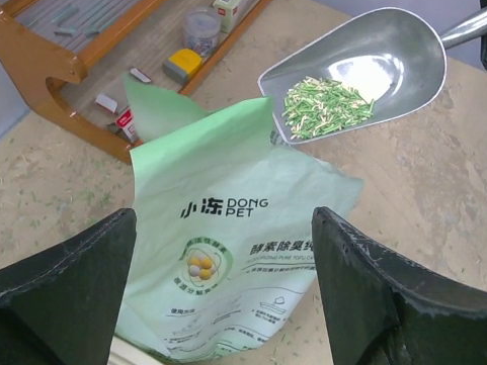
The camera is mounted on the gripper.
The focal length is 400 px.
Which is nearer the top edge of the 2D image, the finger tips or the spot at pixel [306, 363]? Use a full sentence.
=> The finger tips are closer to the top edge than the spot at pixel [306, 363].
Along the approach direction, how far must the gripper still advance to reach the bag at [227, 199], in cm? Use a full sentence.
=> Only counting the approach direction, the bag at [227, 199] is forward of the fingertip plane by 8.1 cm.
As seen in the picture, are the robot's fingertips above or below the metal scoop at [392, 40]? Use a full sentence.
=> The robot's fingertips appear below the metal scoop at [392, 40] in the picture.
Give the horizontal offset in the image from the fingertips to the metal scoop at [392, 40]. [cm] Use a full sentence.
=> The lateral offset of the metal scoop at [392, 40] from the gripper fingertips is 12.0 cm right.
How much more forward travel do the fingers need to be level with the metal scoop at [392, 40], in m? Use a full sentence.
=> Projected onto the approach axis, the distance from the fingertips to the metal scoop at [392, 40] comes to 0.177 m.
